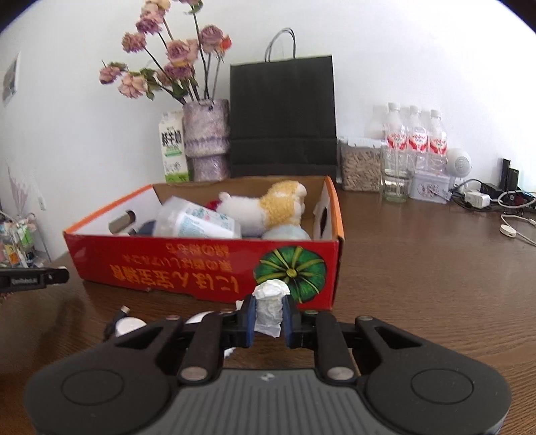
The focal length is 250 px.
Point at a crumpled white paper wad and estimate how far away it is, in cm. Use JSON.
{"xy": [270, 311], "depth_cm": 13.3}
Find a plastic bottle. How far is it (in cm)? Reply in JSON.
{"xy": [197, 222], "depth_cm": 23.3}
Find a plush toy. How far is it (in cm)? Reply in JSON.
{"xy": [268, 207], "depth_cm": 31.9}
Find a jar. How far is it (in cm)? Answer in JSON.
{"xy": [360, 167], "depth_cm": 54.1}
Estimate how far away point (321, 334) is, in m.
0.08
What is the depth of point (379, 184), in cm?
55.0
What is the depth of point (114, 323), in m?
0.20
